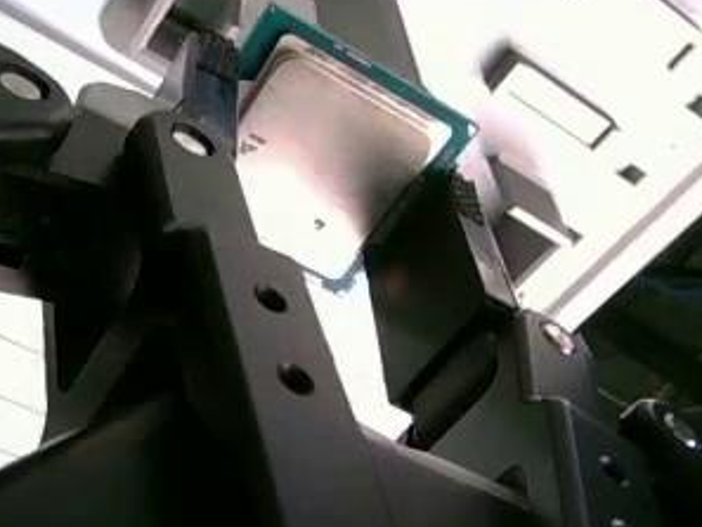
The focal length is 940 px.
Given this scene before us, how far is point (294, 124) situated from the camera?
14.8cm

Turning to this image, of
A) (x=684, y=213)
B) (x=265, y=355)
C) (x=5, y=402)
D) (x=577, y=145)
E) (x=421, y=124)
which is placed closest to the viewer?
(x=265, y=355)

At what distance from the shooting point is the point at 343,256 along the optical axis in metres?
0.164

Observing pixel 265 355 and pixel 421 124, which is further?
pixel 421 124

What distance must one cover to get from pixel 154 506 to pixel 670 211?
0.421 meters

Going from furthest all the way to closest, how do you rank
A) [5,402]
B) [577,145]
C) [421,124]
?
[5,402] → [577,145] → [421,124]

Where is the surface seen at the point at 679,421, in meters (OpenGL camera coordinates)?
(0.044, -0.022, -0.131)

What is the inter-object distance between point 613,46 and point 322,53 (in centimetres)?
28.0

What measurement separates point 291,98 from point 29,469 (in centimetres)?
8.7

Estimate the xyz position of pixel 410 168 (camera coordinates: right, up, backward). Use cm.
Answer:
(0.9, 1.5, -15.5)

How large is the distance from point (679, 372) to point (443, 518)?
1624mm

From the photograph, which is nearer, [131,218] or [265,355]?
[265,355]

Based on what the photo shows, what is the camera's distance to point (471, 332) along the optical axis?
135 millimetres

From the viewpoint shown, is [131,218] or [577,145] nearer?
[131,218]

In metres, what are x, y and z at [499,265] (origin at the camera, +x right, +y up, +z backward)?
(0.022, -0.001, -0.144)

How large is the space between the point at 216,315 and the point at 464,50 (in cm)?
32.3

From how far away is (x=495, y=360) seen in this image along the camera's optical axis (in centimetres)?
12.8

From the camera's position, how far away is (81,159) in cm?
11.0

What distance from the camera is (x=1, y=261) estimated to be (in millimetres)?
107

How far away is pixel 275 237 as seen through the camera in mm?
159

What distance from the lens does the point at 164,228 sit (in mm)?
95

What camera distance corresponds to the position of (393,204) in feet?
0.521
